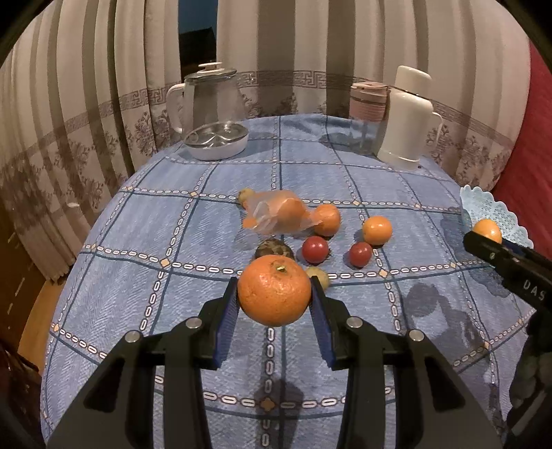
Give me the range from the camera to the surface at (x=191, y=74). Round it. 32 centimetres
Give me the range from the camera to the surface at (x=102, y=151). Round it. 56 centimetres
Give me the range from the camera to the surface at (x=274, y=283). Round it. 10 centimetres
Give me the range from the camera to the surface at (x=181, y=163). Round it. 40 centimetres
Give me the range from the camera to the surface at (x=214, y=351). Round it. 7 centimetres
